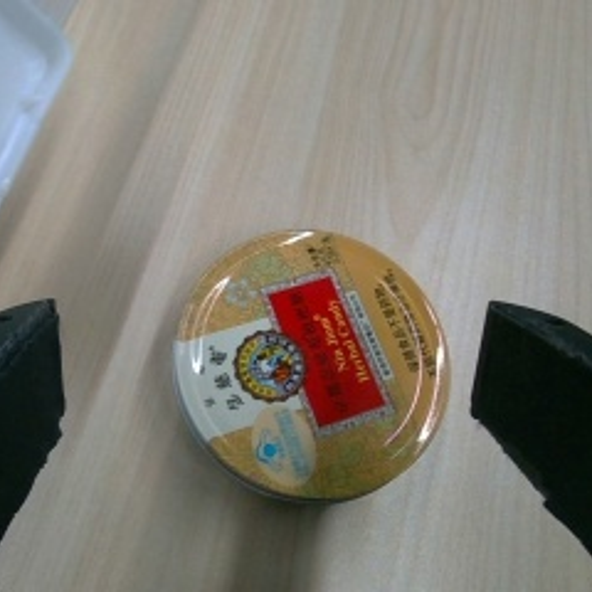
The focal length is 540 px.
Could you tell me whether the round tin would fit into a gap 3.1 centimetres wide? No
The round tin — depth? A rough figure will do. Around 13 centimetres
